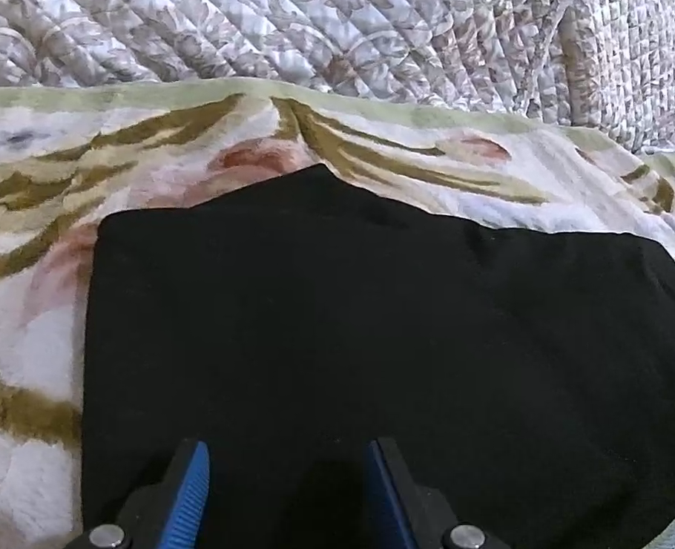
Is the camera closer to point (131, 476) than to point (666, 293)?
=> Yes
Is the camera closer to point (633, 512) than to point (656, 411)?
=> Yes
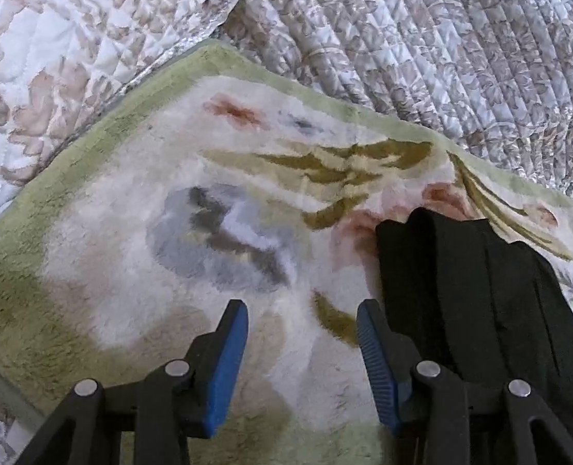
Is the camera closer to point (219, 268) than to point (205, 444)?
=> No
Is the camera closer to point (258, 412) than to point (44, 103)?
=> Yes
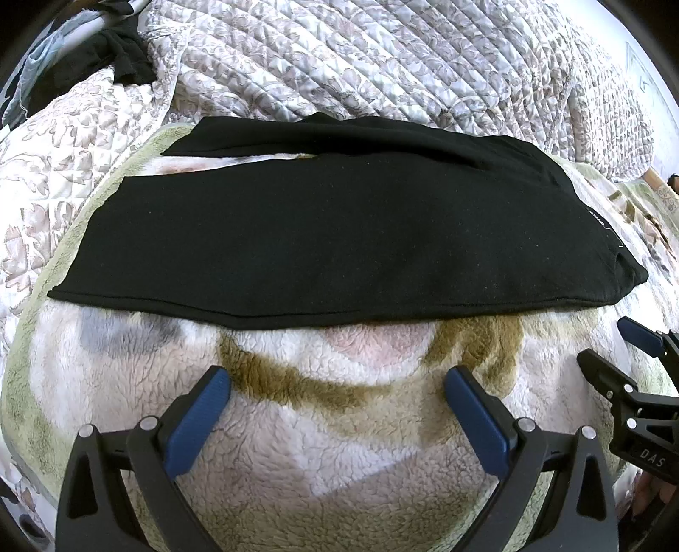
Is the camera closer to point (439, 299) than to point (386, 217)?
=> Yes
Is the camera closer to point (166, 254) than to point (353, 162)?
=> Yes
